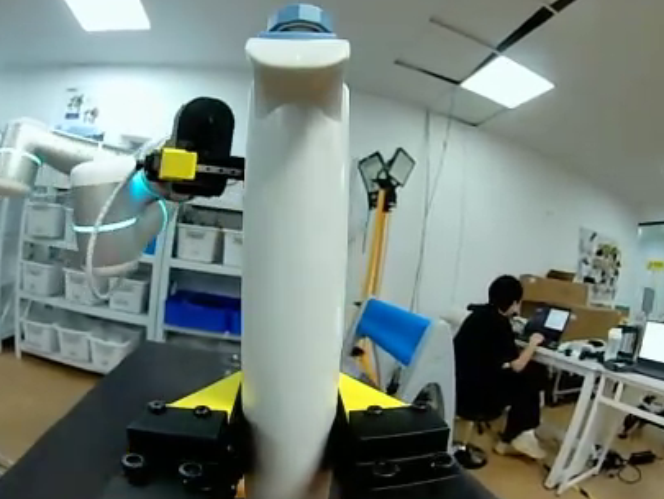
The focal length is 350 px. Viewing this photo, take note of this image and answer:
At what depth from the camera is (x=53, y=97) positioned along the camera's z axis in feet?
7.266

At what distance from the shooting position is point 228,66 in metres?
2.601

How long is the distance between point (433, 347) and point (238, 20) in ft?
7.959

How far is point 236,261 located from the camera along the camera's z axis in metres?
2.165

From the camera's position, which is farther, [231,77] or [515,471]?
[231,77]

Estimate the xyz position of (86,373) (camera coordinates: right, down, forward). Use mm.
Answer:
(-1753, 914, 1926)

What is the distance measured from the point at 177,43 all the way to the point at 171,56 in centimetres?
23.7

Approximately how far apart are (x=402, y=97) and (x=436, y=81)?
44.9 cm

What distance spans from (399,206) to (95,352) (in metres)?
2.650

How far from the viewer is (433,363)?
410mm

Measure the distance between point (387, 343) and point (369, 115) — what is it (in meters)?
2.769

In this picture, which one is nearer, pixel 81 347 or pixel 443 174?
pixel 81 347

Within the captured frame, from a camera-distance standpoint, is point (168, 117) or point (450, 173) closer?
point (168, 117)

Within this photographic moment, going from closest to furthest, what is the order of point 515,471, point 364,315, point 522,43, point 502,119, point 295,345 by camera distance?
1. point 295,345
2. point 364,315
3. point 515,471
4. point 522,43
5. point 502,119

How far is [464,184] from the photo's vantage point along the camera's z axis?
3163 millimetres

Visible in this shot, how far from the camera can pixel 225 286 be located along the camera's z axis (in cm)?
263.1

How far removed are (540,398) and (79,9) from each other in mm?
3958

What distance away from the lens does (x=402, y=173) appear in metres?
2.231

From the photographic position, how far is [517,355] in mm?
1685

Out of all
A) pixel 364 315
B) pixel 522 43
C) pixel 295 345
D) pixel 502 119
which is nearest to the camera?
pixel 295 345

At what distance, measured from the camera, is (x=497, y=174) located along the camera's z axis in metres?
3.278

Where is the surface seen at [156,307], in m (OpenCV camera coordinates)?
(-1.121, 0.379, 2.004)

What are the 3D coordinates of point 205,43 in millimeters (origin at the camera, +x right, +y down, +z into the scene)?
(-940, -1622, 2233)
